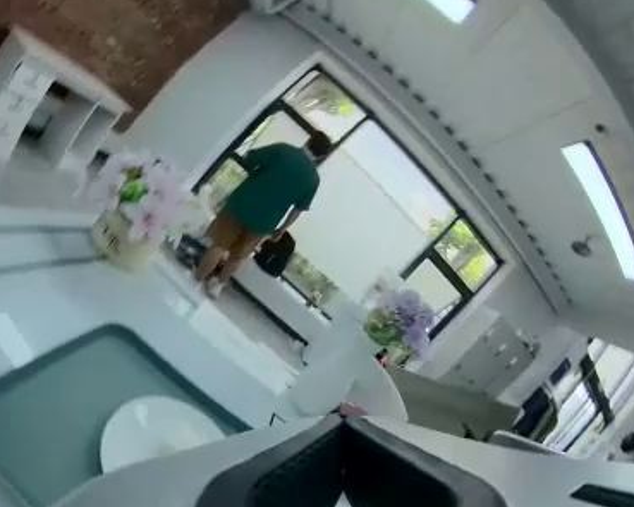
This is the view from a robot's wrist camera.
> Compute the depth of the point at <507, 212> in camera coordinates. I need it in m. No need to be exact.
~2.66m
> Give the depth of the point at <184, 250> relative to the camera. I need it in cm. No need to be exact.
~250cm
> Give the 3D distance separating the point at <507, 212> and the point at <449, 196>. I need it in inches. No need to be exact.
~29in
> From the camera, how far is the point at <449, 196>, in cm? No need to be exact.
~304cm
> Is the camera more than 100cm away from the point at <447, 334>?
Yes
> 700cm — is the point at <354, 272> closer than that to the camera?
Yes
